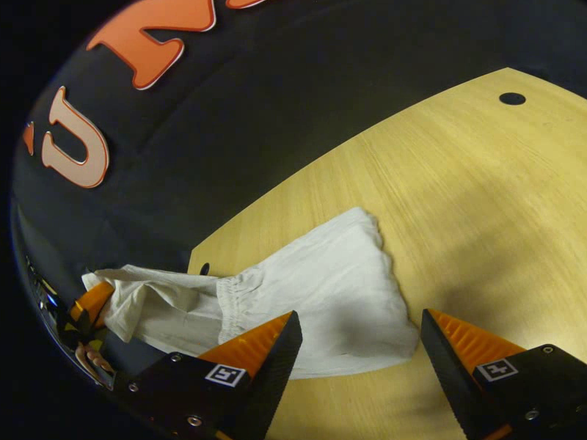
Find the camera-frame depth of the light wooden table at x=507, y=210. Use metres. Roughly 0.196 metres from the viewpoint.
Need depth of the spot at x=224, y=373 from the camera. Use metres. About 0.074 metres.
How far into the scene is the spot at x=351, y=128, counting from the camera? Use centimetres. Close to 49.3 centimetres.
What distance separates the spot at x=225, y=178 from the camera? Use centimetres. Close to 58.1 centimetres.
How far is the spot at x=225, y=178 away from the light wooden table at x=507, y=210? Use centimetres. Looks like 58.7 centimetres.
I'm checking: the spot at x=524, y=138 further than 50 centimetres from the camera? No.
